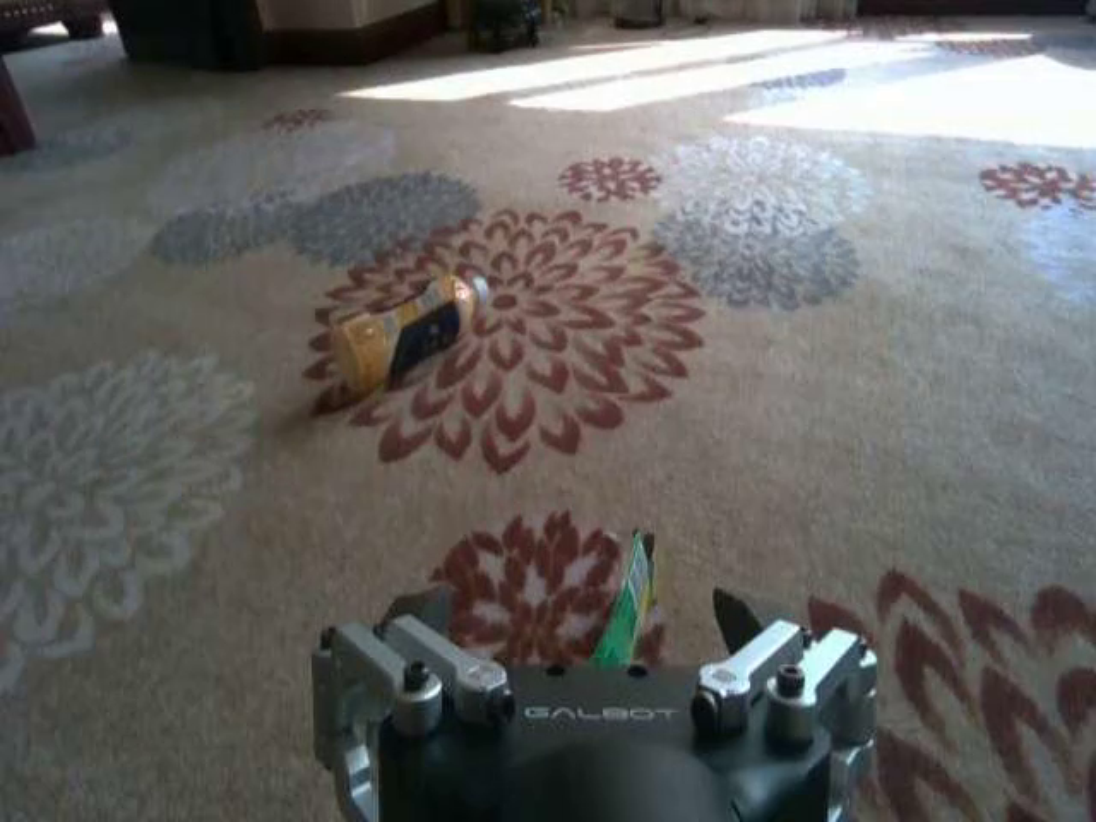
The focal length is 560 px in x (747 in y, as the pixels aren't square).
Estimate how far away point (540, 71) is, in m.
1.82
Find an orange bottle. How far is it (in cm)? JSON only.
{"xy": [379, 346], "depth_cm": 66.4}
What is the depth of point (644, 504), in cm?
54.4
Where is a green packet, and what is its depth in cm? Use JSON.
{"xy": [629, 608], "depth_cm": 39.2}
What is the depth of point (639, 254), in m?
0.91
